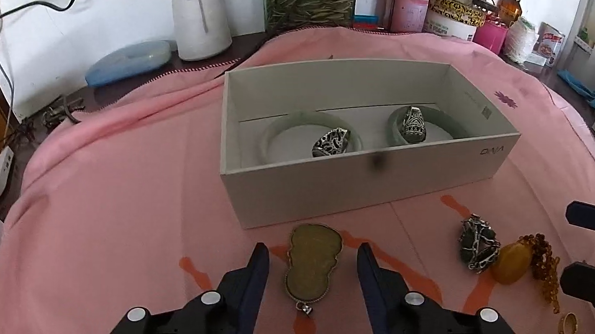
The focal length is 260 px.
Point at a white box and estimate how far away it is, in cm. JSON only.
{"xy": [396, 189], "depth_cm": 13.9}
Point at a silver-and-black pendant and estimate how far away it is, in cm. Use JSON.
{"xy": [478, 244], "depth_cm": 12.1}
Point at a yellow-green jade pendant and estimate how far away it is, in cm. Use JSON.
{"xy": [313, 264], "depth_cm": 12.4}
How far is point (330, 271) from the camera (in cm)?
12.3
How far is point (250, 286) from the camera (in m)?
0.087
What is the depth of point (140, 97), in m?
0.199
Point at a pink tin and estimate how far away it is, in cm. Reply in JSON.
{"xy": [409, 1], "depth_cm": 28.4}
